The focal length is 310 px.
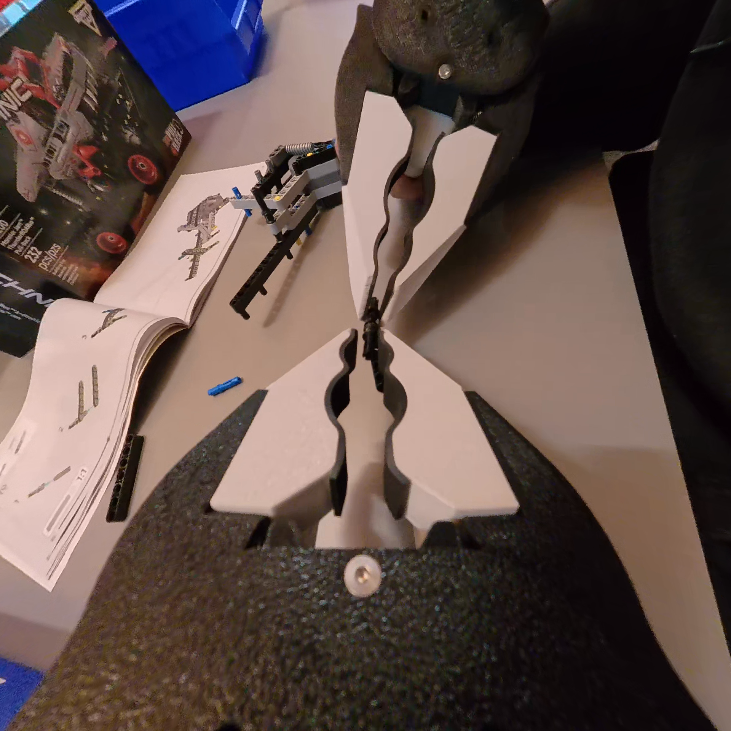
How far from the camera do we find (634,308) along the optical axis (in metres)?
0.17

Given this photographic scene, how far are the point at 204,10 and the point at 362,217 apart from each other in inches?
17.04

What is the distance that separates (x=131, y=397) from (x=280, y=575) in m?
0.23

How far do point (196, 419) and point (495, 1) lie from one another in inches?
10.69

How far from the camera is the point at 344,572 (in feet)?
0.17

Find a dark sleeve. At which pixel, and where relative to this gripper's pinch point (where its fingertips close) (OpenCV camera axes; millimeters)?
[672,198], offset (147, -66, -6)

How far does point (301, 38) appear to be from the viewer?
0.44 m

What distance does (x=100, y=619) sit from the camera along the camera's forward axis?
1.89 inches

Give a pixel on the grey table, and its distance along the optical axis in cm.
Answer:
[494,316], 18.6 cm

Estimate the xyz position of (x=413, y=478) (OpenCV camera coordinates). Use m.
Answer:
(0.011, 0.026, 0.070)

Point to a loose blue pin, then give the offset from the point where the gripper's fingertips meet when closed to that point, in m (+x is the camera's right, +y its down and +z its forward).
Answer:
[224,385], offset (-0.098, 0.029, 0.060)

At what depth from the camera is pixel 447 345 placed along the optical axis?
0.19 meters

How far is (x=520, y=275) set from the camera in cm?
19.3

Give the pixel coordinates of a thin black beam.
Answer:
(375, 366)

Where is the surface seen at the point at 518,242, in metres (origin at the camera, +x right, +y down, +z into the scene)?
(0.101, -0.082, 0.203)

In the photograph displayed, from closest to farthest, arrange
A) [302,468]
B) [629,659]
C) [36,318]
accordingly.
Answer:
[629,659] < [302,468] < [36,318]

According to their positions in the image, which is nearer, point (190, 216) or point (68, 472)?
point (68, 472)

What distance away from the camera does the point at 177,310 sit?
0.26 metres

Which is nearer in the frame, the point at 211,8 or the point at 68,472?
the point at 68,472

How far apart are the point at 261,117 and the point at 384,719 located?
1.623 ft

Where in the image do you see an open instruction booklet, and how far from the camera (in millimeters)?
[158,284], 280 millimeters

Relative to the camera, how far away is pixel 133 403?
0.716 ft
